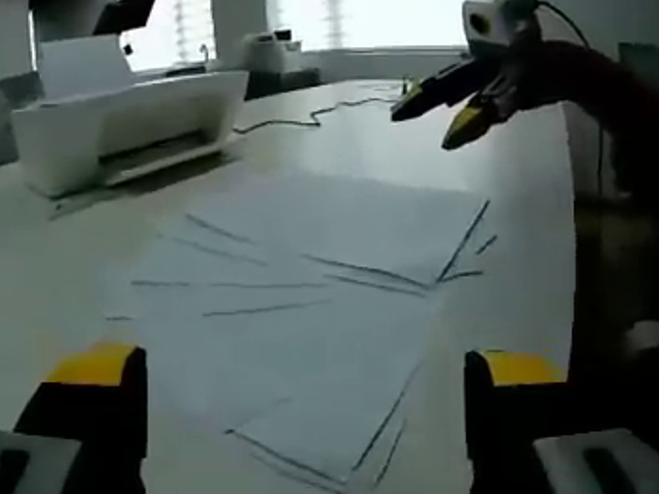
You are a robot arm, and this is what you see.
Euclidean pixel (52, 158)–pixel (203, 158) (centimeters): 29.0
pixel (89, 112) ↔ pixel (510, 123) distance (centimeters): 85.2
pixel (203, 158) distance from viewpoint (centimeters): 69.5
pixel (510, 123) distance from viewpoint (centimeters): 82.8
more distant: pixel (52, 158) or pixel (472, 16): pixel (52, 158)
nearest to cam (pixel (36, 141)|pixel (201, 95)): pixel (36, 141)
